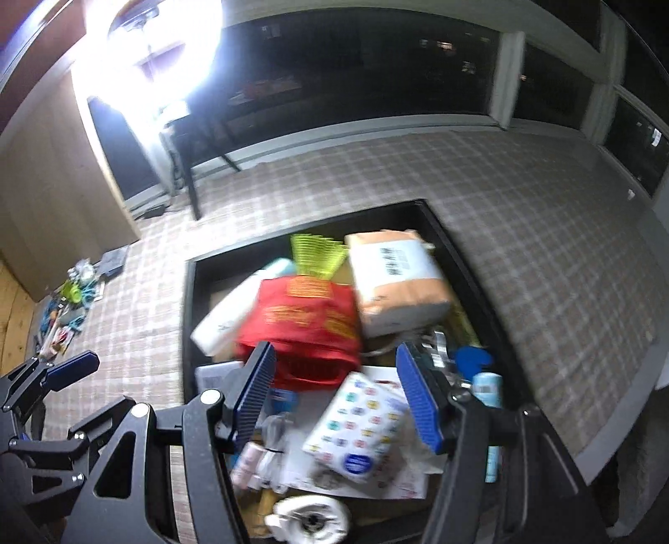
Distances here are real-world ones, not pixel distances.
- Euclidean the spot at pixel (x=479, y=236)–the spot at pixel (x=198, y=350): 388mm
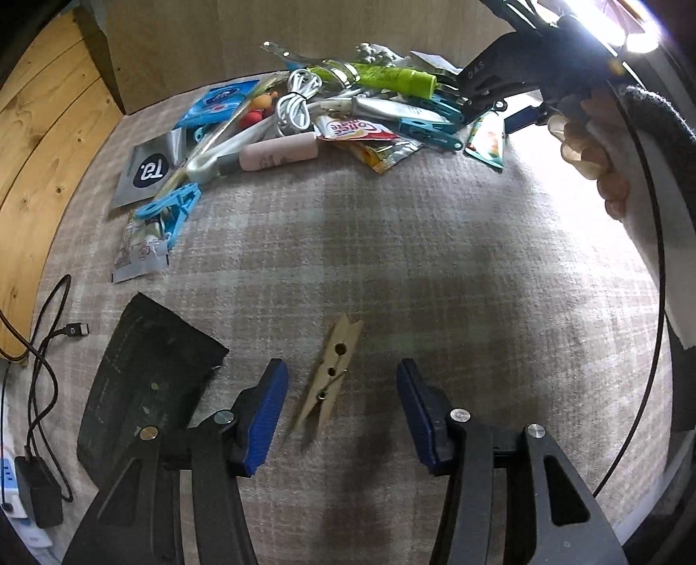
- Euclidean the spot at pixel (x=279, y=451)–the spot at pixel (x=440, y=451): 80mm
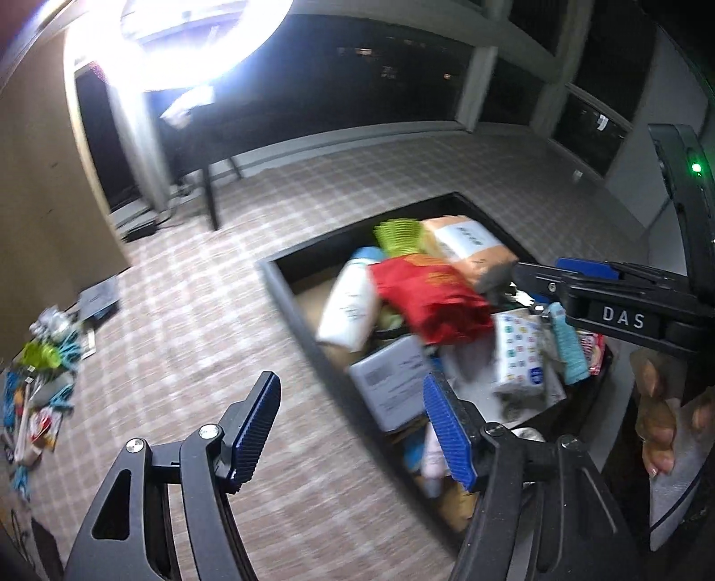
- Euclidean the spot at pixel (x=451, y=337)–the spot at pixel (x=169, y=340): 289mm
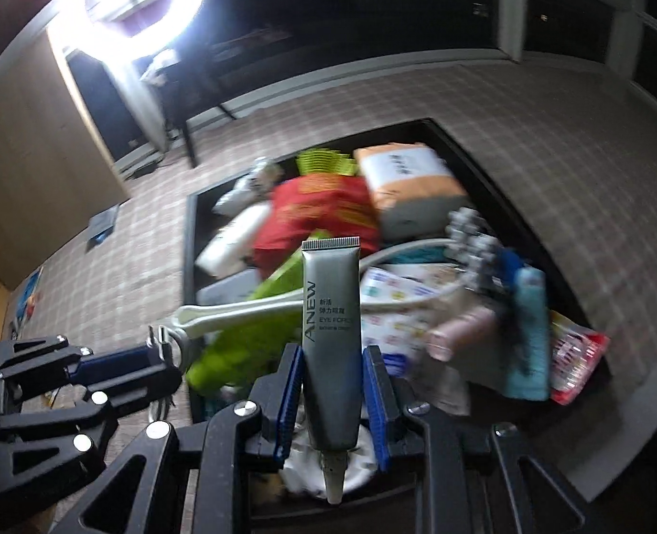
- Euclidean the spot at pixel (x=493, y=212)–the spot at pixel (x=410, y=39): 526mm
